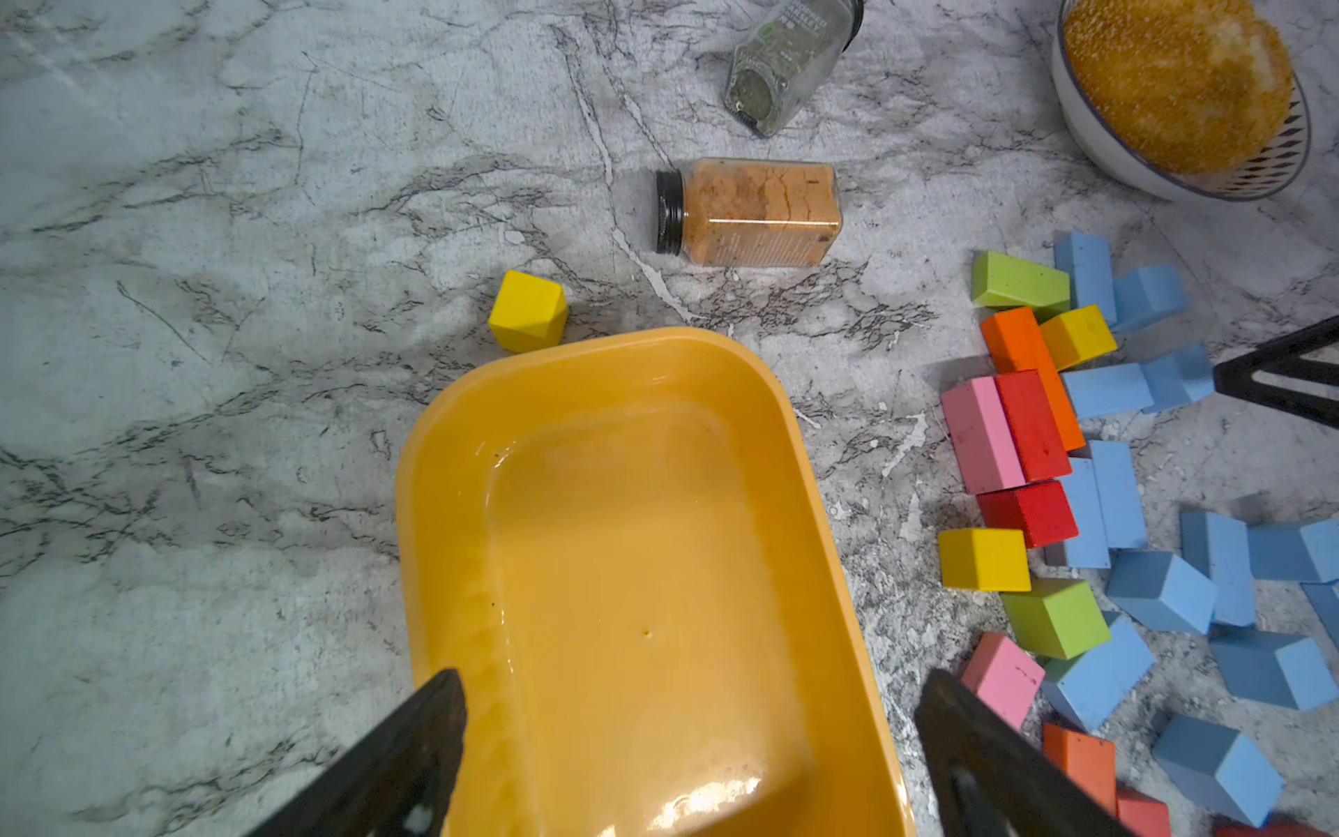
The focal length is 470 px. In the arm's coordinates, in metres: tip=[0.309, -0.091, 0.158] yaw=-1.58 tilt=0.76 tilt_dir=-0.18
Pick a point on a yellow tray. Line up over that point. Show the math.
Yellow tray: pixel (625, 582)
Where the gripper would land: (637, 618)
Offset right in the image: about -0.007 m
Offset up in the image: about 0.016 m
Image right, in the arm's axes = (cos(yaw), sin(yaw)) = (cos(-1.58), sin(-1.58)) = (-0.009, -1.000)
Image up, in the arm's axes = (-sin(yaw), cos(yaw)) = (1.000, -0.009)
Move = offset right * image right + offset up * image up = -0.007 * (-0.009, -1.000) + 0.016 * (1.000, -0.009) = (0.016, 0.007) m
Goal = tip + move = (0.309, -0.091) + (0.016, 0.007) = (0.325, -0.084) m
Distance to move = sqrt(0.016^2 + 0.007^2) = 0.017 m
Lined up before moving (within 0.02 m)? 0.017 < 0.02, so yes
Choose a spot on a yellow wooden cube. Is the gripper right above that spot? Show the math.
Yellow wooden cube: pixel (1076, 335)
Where the gripper would land: (637, 618)
Offset right in the image: about 0.255 m
Offset up in the image: about 0.147 m
Image right, in the arm's axes = (cos(yaw), sin(yaw)) = (cos(-1.58), sin(-1.58)) = (-0.009, -1.000)
Image up, in the arm's axes = (-sin(yaw), cos(yaw)) = (1.000, -0.009)
Move = offset right * image right + offset up * image up = 0.255 * (-0.009, -1.000) + 0.147 * (1.000, -0.009) = (0.145, -0.256) m
Goal = tip + move = (0.309, -0.091) + (0.145, -0.256) = (0.454, -0.347) m
Distance to move = sqrt(0.145^2 + (-0.256)^2) = 0.294 m
Lined up (within 0.02 m)? 0.294 >= 0.02, so no
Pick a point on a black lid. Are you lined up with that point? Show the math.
Black lid: pixel (667, 178)
Where the gripper would land: (637, 618)
Offset right in the image: about 0.007 m
Offset up in the image: about 0.211 m
Image right, in the arm's axes = (cos(yaw), sin(yaw)) = (cos(-1.58), sin(-1.58)) = (-0.009, -1.000)
Image up, in the arm's axes = (-sin(yaw), cos(yaw)) = (1.000, -0.009)
Move = offset right * image right + offset up * image up = 0.007 * (-0.009, -1.000) + 0.211 * (1.000, -0.009) = (0.211, -0.009) m
Goal = tip + move = (0.309, -0.091) + (0.211, -0.009) = (0.520, -0.100) m
Distance to move = sqrt(0.211^2 + (-0.009)^2) = 0.211 m
Lined up (within 0.02 m)? 0.211 >= 0.02, so no
